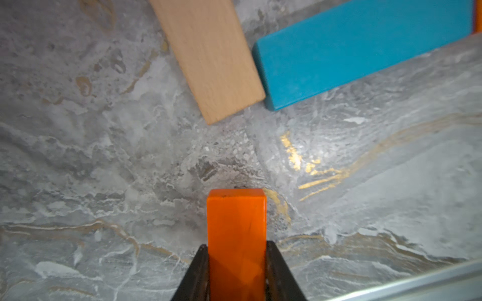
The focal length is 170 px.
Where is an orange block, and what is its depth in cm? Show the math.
Location: (236, 207)
Edges: (208, 244), (265, 244)
Span in pixels = 265 - 208 = 57 px
Real span ≈ 2.8 cm
Depth = focal length * real span / span in pixels = 170 * 2.8 / 57 = 8.4 cm
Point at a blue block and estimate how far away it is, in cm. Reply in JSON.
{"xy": [367, 34], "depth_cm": 7.8}
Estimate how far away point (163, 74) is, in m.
0.106
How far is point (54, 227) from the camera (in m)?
0.113
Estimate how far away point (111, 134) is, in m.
0.108
